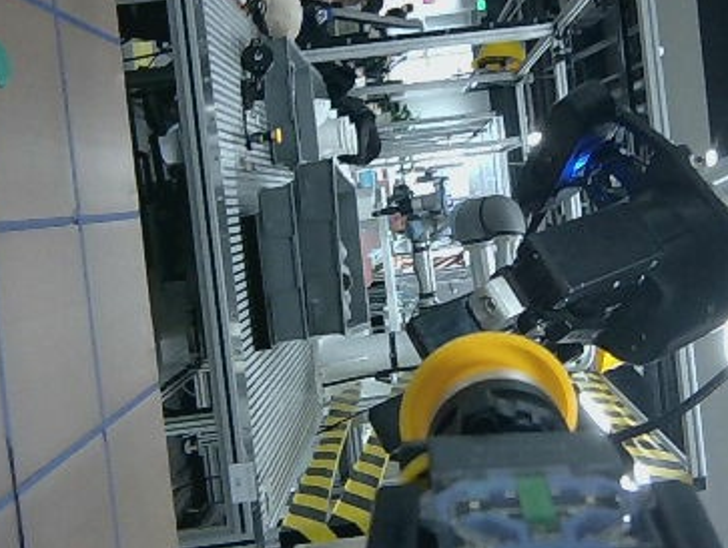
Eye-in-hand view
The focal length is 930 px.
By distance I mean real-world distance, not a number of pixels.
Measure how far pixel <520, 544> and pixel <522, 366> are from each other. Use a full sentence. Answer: The vector from pixel <520, 544> to pixel <522, 366> has a length of 2.7 inches.
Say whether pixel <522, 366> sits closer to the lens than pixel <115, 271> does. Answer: Yes
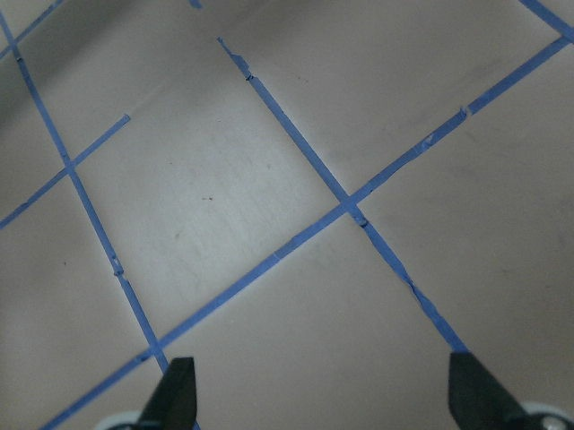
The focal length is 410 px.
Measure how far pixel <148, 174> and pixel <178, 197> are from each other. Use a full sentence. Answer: The vector from pixel <148, 174> to pixel <178, 197> has a length of 2.0 inches.
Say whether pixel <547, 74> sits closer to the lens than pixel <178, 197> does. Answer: Yes
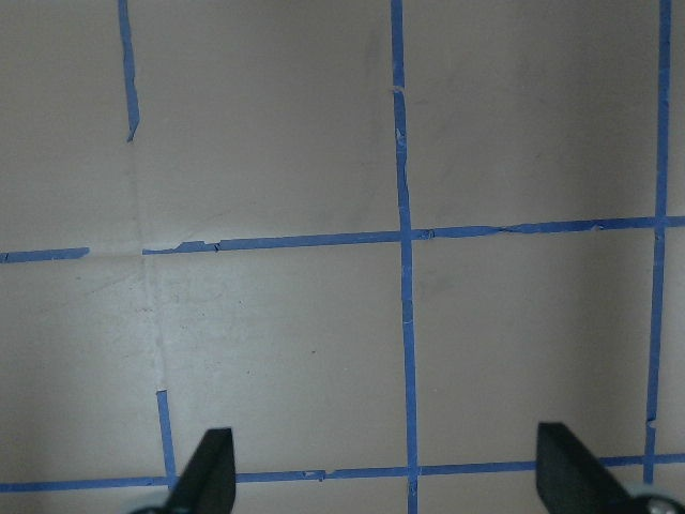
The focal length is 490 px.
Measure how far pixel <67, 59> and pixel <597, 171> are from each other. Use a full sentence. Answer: The vector from pixel <67, 59> to pixel <597, 171> has a length of 19.7 inches.
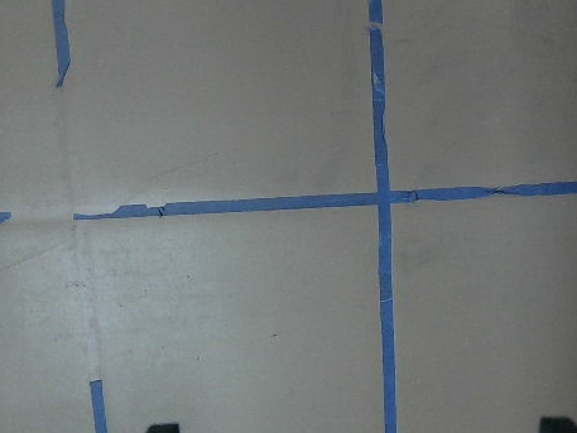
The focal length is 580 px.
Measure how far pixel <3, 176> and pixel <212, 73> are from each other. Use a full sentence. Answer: The vector from pixel <3, 176> to pixel <212, 73> has a length of 7.5 inches.
